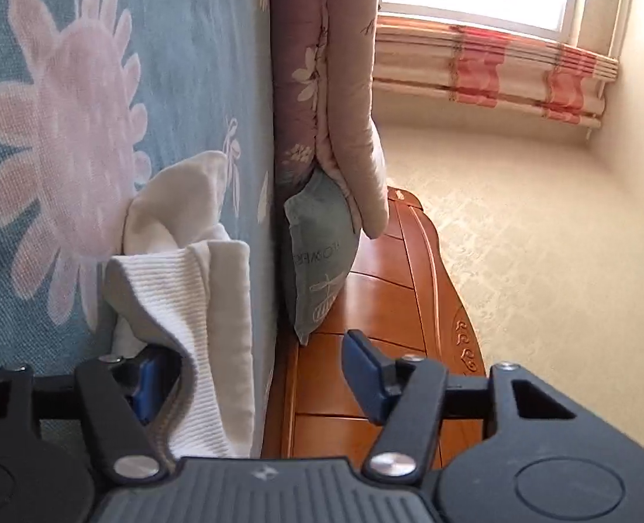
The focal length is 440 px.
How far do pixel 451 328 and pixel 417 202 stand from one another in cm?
72.4

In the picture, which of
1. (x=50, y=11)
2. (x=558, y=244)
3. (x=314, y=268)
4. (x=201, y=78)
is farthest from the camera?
(x=558, y=244)

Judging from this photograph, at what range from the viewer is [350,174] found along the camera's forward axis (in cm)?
106.6

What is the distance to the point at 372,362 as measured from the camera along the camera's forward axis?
0.112m

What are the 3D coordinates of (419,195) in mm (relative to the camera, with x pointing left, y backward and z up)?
(-488, -2109, 322)

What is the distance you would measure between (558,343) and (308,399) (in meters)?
1.030

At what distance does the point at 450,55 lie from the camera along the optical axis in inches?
89.31

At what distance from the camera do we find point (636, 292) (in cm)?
167.8

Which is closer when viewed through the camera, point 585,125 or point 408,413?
point 408,413

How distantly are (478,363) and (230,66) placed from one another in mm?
1235

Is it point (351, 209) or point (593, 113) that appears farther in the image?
point (593, 113)

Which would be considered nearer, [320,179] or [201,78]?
[201,78]

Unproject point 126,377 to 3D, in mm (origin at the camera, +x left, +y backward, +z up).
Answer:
(46, -94, -28)

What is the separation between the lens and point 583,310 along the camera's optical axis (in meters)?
1.600

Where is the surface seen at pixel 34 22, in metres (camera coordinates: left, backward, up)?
(0.085, -0.096, 0.073)

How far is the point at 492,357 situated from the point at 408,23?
1764mm

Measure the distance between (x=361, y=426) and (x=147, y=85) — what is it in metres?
0.983

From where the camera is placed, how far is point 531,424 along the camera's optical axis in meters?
0.069

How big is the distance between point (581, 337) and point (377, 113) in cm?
178.9

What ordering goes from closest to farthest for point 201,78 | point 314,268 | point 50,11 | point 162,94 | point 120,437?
point 120,437 → point 50,11 → point 162,94 → point 201,78 → point 314,268

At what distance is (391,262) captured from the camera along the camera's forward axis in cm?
154.3

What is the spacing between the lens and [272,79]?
2.761 ft

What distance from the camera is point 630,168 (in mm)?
2232
